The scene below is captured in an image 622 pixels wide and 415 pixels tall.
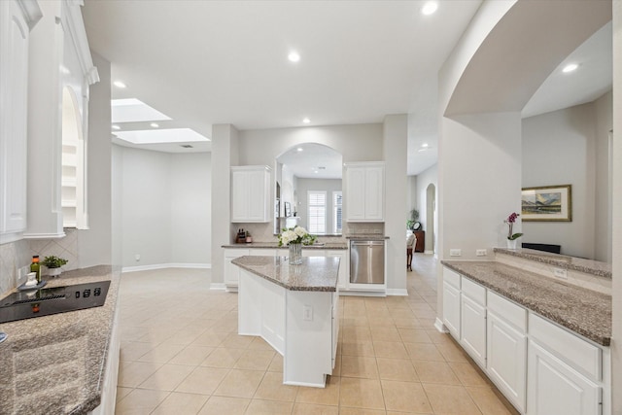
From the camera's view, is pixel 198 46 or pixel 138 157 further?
pixel 138 157

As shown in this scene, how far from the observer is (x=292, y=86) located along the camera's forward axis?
3715mm

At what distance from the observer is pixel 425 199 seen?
33.8 ft

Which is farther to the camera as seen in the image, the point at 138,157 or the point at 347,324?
the point at 138,157

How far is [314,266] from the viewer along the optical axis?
2.79 metres

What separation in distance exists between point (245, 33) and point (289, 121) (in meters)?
2.48

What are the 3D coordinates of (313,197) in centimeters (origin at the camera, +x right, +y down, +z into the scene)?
(11, -44, 1205)

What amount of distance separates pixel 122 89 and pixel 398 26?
12.3ft

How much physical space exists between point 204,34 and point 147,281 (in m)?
5.17

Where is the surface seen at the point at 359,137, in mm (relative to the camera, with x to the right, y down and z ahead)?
(947, -1378, 5223)

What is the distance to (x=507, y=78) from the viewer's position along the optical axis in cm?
264

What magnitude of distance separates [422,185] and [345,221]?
22.5ft

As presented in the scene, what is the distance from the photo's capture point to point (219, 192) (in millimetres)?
5199

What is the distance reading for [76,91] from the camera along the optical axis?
82.7 inches

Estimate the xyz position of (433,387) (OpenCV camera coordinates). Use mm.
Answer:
(1022, 1495, 2205)

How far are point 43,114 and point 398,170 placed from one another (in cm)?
443

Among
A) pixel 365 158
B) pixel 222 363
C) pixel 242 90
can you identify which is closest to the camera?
pixel 222 363

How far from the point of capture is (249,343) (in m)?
2.96

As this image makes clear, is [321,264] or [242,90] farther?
[242,90]

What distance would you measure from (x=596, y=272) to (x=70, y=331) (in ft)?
10.3

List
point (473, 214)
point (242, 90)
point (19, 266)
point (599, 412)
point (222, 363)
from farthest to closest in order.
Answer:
1. point (242, 90)
2. point (473, 214)
3. point (222, 363)
4. point (19, 266)
5. point (599, 412)

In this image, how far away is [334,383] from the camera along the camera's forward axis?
2.24m

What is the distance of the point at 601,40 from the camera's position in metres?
2.73
